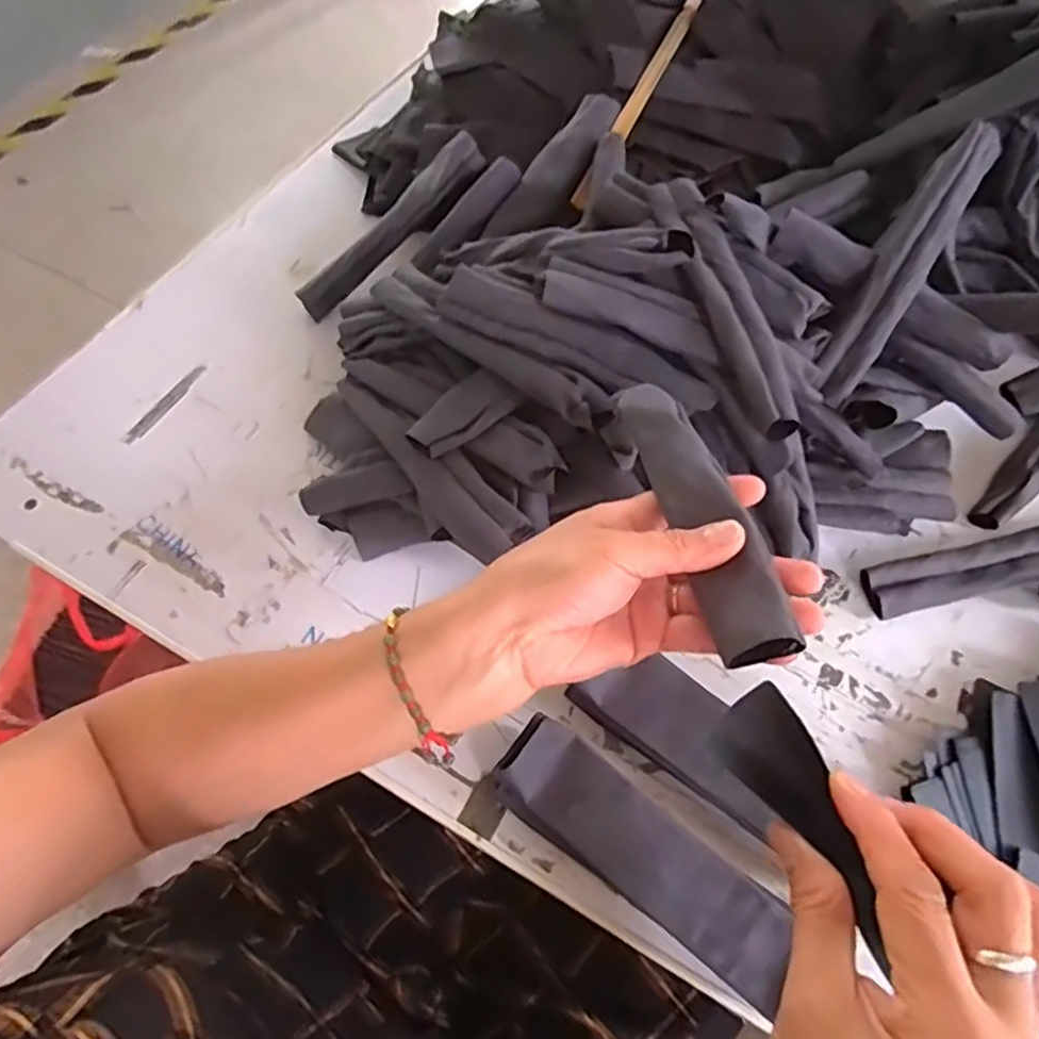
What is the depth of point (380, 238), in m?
0.541
